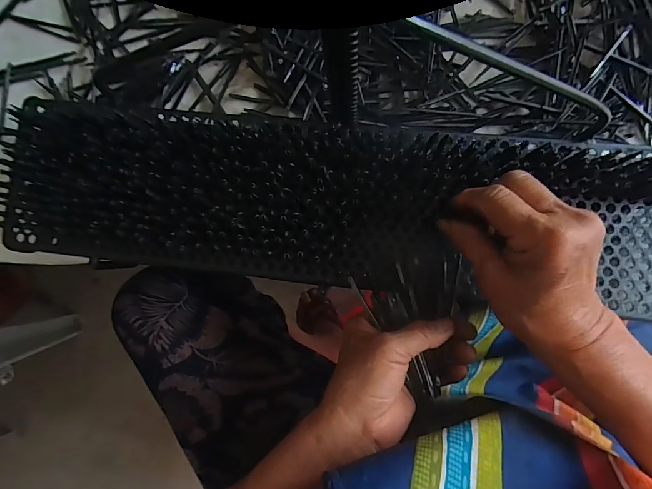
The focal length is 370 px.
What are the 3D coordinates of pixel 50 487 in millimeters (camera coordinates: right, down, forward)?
(-803, 709, 1093)

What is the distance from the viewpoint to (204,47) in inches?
16.48

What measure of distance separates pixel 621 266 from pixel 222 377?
0.374 meters

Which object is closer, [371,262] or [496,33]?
[371,262]

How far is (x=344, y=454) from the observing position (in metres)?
0.245

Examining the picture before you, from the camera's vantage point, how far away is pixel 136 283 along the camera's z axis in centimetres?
40.9

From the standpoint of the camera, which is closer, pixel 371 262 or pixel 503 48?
pixel 371 262

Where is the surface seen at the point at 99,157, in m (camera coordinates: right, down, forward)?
(-0.188, -0.072, 0.310)

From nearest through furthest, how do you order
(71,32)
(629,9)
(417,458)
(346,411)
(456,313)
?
(417,458) < (346,411) < (456,313) < (629,9) < (71,32)

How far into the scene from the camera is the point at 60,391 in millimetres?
1054

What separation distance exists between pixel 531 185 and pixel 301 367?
299 mm

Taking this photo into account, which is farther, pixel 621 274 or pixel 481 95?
pixel 481 95

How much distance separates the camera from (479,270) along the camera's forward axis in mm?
239

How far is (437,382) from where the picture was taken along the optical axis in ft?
0.939

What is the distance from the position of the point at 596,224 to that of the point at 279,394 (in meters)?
0.320

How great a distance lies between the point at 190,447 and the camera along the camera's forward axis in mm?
379

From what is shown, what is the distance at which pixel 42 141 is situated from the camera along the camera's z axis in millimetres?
319

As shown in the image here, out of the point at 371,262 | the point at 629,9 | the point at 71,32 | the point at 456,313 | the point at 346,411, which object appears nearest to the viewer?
the point at 346,411

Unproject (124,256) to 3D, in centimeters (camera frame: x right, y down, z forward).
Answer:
(-18.6, 1.0, 34.4)

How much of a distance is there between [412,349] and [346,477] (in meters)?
0.094

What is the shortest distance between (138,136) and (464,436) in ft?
1.075

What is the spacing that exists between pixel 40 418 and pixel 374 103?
4.185 feet

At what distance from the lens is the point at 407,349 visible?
10.22 inches
